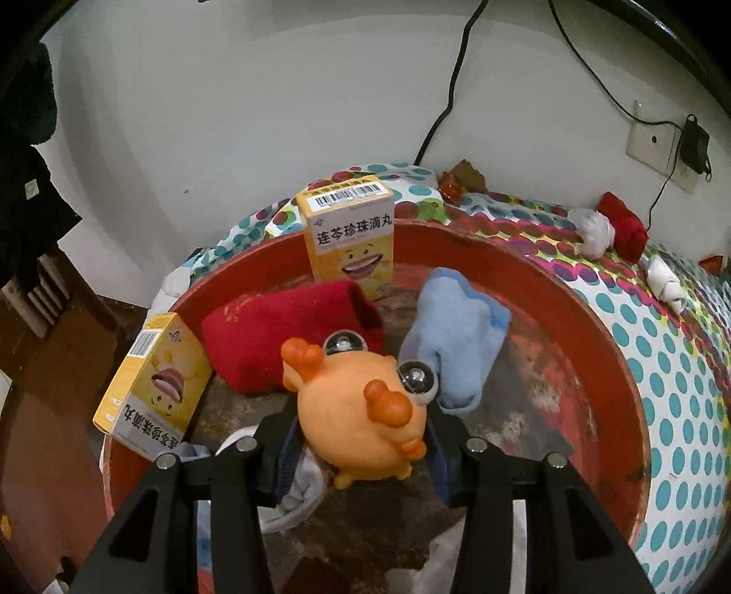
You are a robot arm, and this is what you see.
i need the depth for pixel 261,248
Measure in inches. 8.0 inches.
please estimate depth for pixel 484,286
Measure in inches. 8.1 inches.
depth check: pixel 479,155 vs pixel 598,319, which is farther Pixel 479,155.
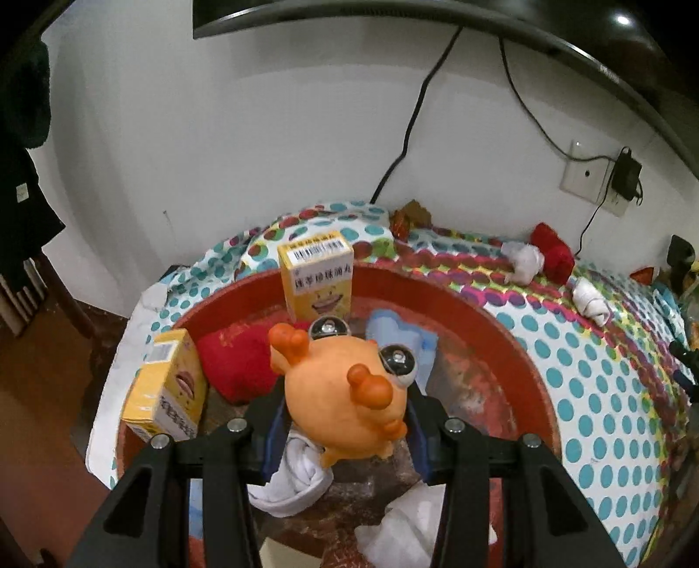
i need the depth for pixel 193,315
Measure in inches. 8.4 inches.
please estimate depth for pixel 470,155
Measure in inches. 12.1 inches.
depth check: pixel 347,305 vs pixel 181,453, which is farther Pixel 347,305.
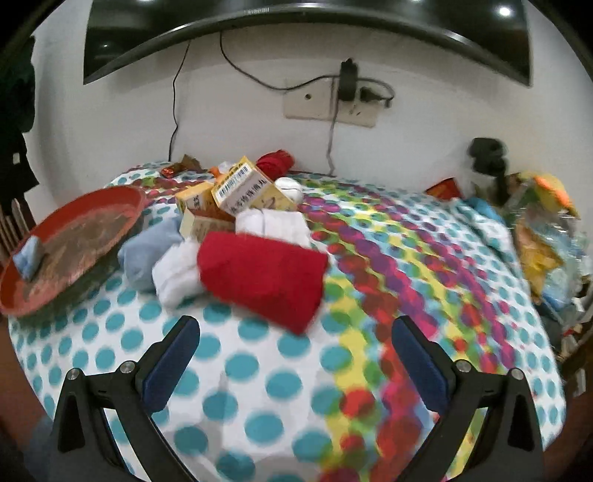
i need the depth for pixel 240,260
Measure in inches. 6.6 inches.
please estimate depth for pixel 423,267
Measure in inches. 9.4 inches.
depth check: pixel 416,241 vs pixel 272,319, which is farther Pixel 416,241.
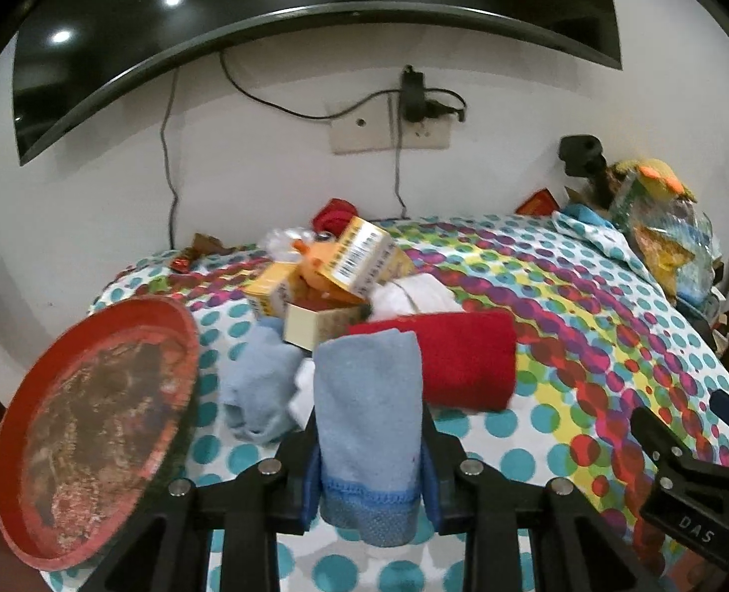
i need the depth for pixel 279,518
Measure in inches. 2.3 inches.
please estimate depth for pixel 252,350
Measure in inches. 7.6 inches.
depth check: pixel 294,577 vs pixel 386,413, which is farther Pixel 294,577.
